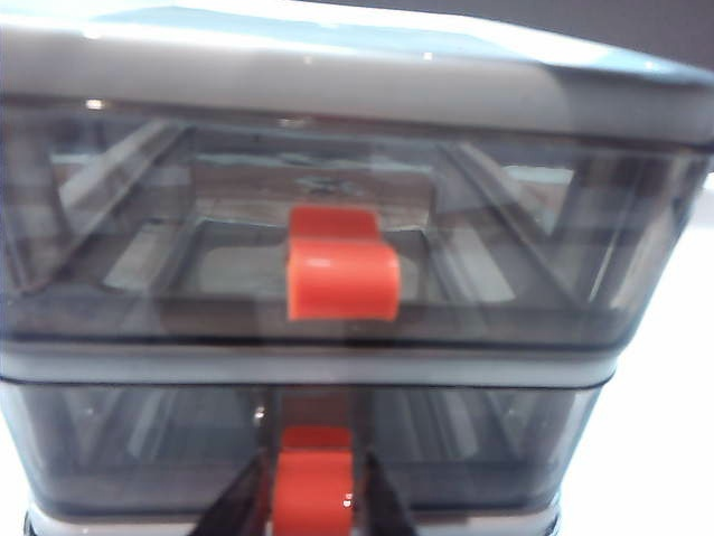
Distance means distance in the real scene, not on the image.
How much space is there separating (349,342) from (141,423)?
0.136ft

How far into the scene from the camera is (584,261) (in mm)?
86

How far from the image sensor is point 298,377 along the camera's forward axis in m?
0.087

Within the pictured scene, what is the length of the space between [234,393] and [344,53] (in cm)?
5.7

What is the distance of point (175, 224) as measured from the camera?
7.2cm

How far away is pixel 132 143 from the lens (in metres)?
0.066

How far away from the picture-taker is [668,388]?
0.256 metres

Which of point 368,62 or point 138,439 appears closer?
point 368,62

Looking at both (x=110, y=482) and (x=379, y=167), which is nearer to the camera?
(x=379, y=167)

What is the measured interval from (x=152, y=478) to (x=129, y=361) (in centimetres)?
3.2

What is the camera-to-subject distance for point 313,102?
2.54 inches

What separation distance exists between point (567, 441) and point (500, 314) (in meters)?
0.040

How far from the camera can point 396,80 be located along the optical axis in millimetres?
65

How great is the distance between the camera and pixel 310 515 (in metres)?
0.086

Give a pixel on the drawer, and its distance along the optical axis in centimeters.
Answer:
(334, 78), 6.4 centimeters

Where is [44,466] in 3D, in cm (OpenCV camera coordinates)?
(-6.0, 3.8, 9.8)

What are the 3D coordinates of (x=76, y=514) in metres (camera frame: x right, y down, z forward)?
(-0.057, 0.050, 0.105)
